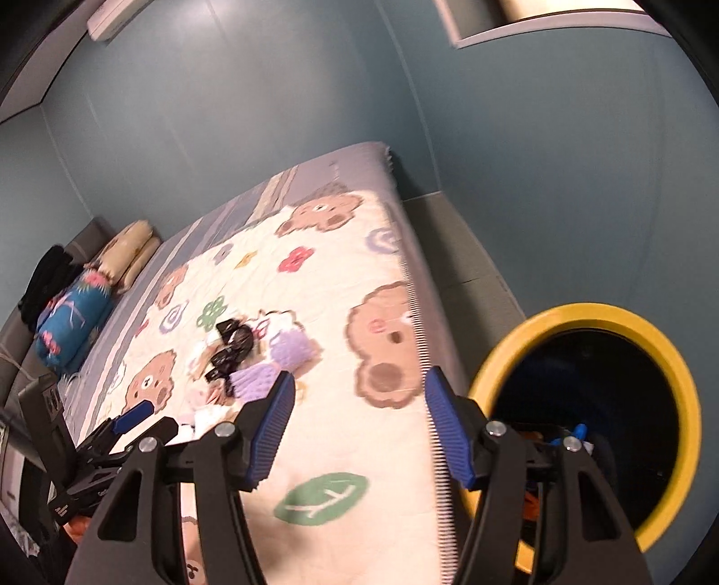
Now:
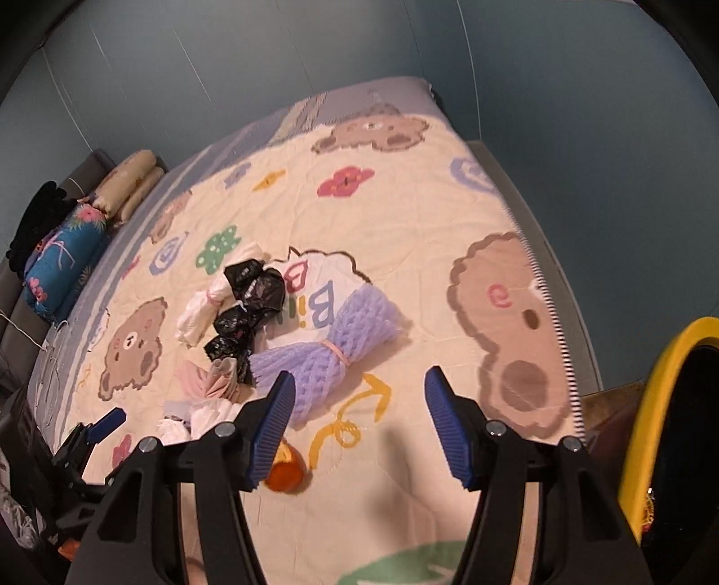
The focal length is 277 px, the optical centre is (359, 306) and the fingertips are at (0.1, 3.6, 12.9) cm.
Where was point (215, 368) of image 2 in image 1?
[210, 385]
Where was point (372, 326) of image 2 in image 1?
[296, 352]
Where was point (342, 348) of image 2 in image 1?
[279, 364]
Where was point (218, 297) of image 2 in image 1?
[213, 345]
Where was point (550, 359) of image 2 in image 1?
[407, 360]
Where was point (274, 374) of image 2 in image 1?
[244, 383]
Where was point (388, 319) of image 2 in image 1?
[307, 348]
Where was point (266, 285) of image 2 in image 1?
[241, 334]
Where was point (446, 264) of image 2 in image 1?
[346, 311]
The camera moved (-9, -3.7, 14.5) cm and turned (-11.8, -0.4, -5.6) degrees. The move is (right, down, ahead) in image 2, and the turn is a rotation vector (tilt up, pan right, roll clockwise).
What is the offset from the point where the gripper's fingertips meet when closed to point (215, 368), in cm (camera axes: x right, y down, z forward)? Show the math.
Match in image 1: (210, 385)
Lens distortion: too large to triangulate
Depth by eye: about 22.7 cm
Right of the camera: about -13.4 cm
Down from the camera: about 5.7 cm
From the fingertips = (right, down, depth) - fingertips = (-13.4, 5.7, 22.7) - (0.1, 3.6, 12.9) = (-13.5, 2.1, 9.8) cm
Between the fingers? no
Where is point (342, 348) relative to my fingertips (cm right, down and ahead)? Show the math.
Match in image 1: (279, 364)
Lens distortion: too large to triangulate
Depth by eye: about 20.0 cm
Right of the camera = (x - centre x) * depth / focal length = (342 - 359) * 20.0 / 277 = -1.2 cm
Down from the camera = (y - centre y) * depth / focal length = (348 - 306) * 20.0 / 277 = 3.0 cm
From the fingertips = (right, down, depth) - fingertips = (-1.2, 3.0, 20.0) - (0.1, 3.6, 12.9) = (-1.3, -0.6, 7.1) cm
Between the fingers? no
